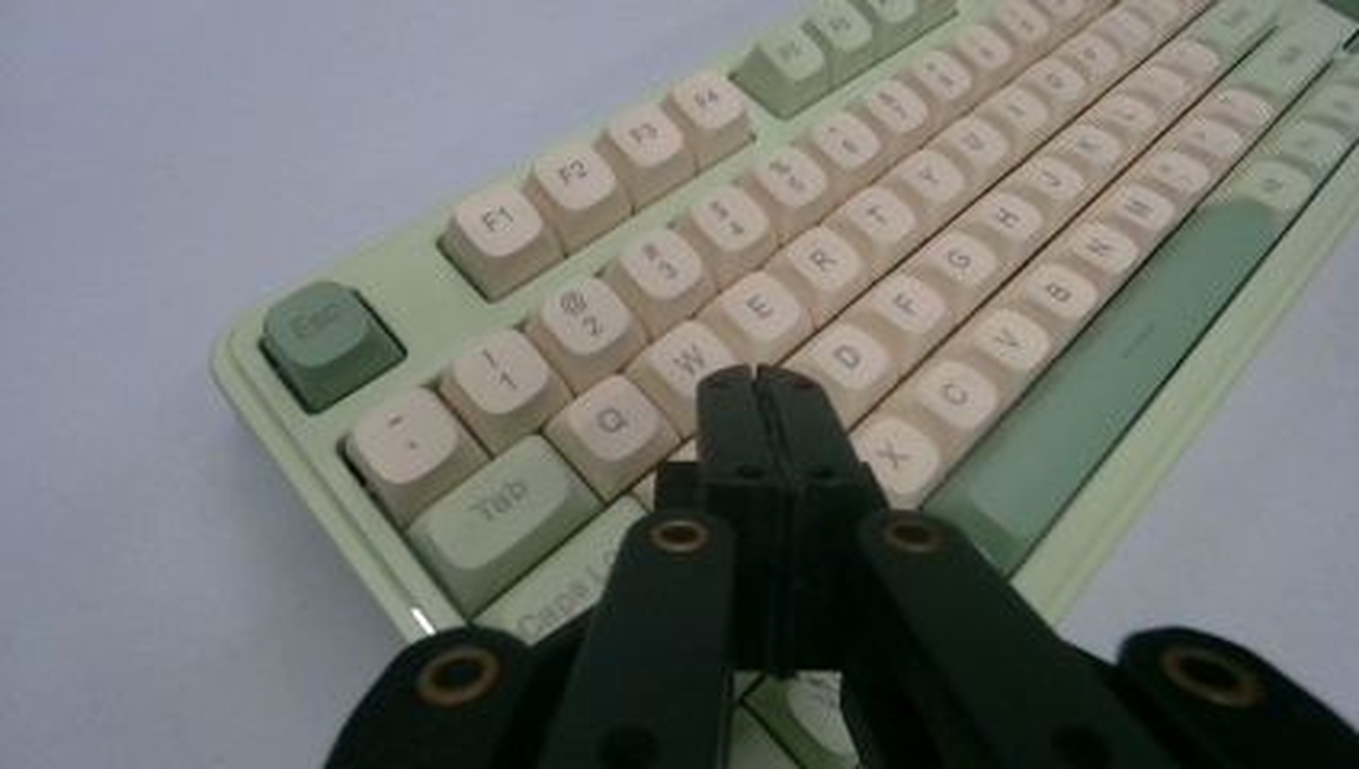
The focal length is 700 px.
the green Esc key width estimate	0.018 m.
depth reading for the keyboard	0.155 m.
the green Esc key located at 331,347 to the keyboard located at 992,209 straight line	0.138 m.
